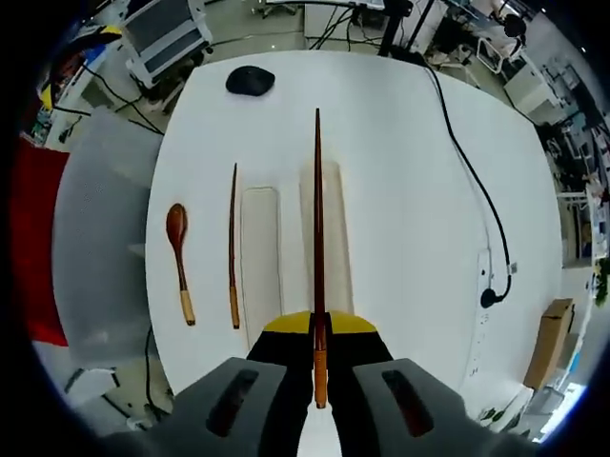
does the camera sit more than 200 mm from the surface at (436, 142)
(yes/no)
Yes.
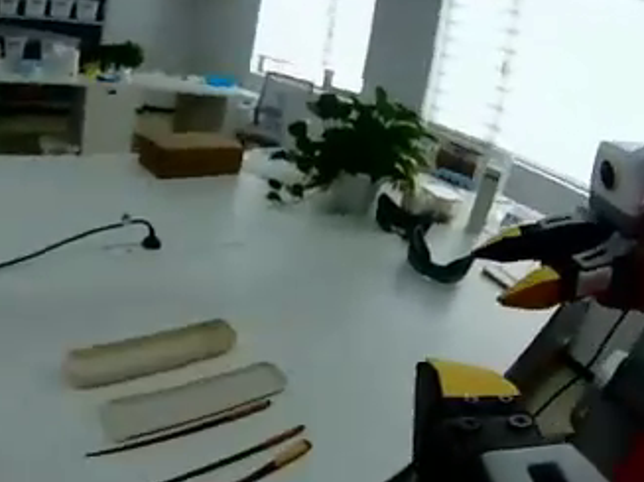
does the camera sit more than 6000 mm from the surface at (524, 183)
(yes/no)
No.
